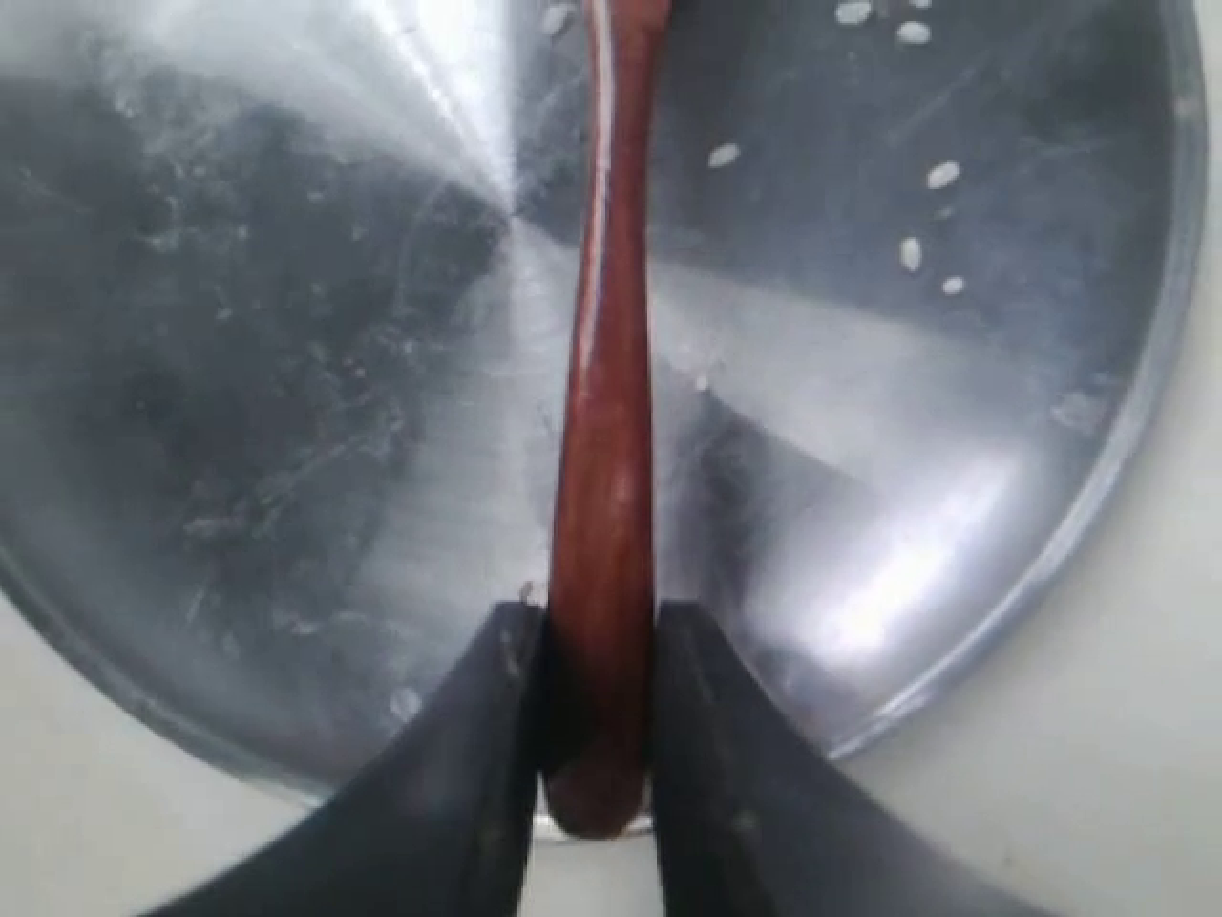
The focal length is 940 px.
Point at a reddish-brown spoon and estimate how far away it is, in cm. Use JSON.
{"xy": [600, 591], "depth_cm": 10.9}
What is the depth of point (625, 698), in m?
0.109
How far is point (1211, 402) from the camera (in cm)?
15.2
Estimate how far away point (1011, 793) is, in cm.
15.8
